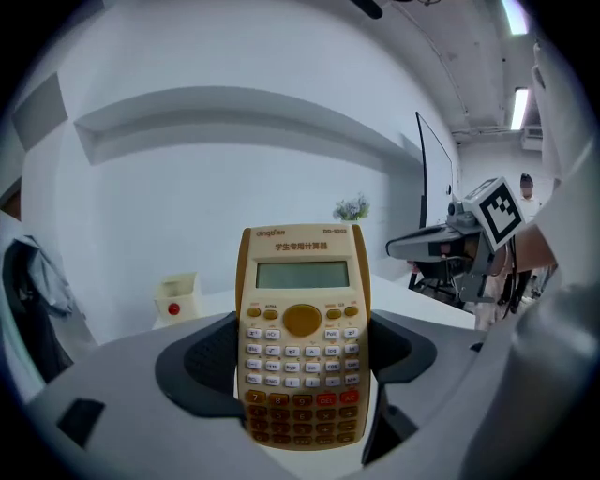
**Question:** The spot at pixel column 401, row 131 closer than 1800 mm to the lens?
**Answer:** yep

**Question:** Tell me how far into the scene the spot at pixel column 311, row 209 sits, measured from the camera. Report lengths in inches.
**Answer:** Measured from the camera, the spot at pixel column 311, row 209 is 27.9 in away.

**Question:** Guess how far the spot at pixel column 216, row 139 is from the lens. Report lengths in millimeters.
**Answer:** From where the picture was taken, the spot at pixel column 216, row 139 is about 463 mm away.

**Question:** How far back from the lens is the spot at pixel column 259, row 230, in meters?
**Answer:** The depth of the spot at pixel column 259, row 230 is 0.104 m.

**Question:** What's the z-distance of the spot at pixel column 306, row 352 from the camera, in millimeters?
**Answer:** The spot at pixel column 306, row 352 sits 73 mm from the camera.

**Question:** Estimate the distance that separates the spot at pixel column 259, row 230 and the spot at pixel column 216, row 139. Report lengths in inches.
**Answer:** As the crow flies, the spot at pixel column 259, row 230 to the spot at pixel column 216, row 139 is 24.9 in.

